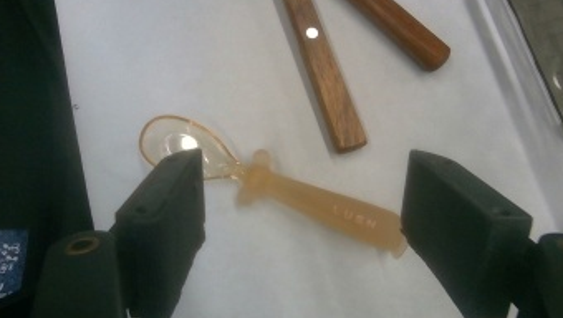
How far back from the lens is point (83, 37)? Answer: I'd estimate 18.0 centimeters.
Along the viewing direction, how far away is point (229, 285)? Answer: Roughly 16.8 centimeters from the viewpoint.
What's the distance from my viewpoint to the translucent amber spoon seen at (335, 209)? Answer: Depth: 16.1 centimeters.
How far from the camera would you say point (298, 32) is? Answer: About 17.8 centimeters.
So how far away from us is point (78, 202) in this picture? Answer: Point (78, 202) sits about 18.5 centimeters away.
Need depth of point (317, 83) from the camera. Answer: 17.6 centimeters.
